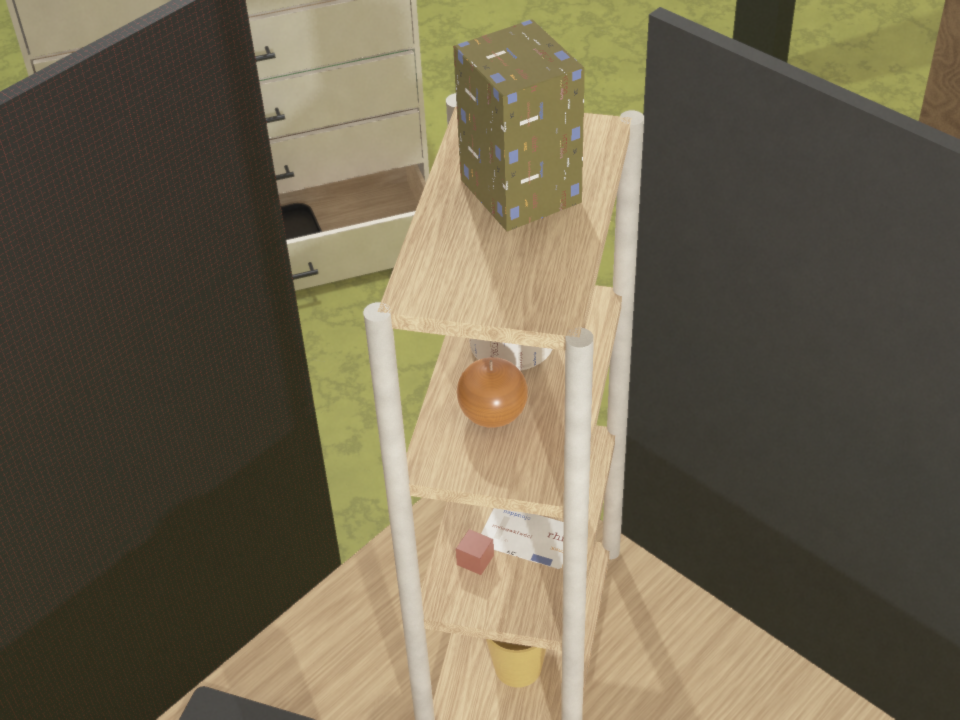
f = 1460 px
Out of the box @ (x=520, y=123) and the card @ (x=526, y=536), which is closer in? box
What distance is there between the surface at (x=266, y=357) and the box @ (x=520, y=123)? Use feet. Leave out the unit. 3
Camera distance of the block @ (x=475, y=552)? Use feet. Leave out the unit. 5
how far apart the block @ (x=475, y=552) and the surface at (x=605, y=403)
Use feet. Leave out the unit. 5
Of the surface at (x=707, y=653) and the surface at (x=675, y=286), which is a longer way from the camera? surface at (x=675, y=286)
Need depth of the surface at (x=266, y=357) from the camera. Use feet. Leave out the unit. 6
Work out how far the surface at (x=650, y=141) is from the camera's viewpoint. Use feet. Leave out the unit. 6
